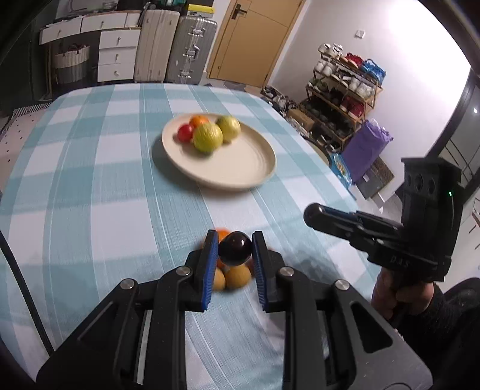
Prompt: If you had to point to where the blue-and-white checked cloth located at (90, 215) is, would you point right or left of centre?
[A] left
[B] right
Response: A

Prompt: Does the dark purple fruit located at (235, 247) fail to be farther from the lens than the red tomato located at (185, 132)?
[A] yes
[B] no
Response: A

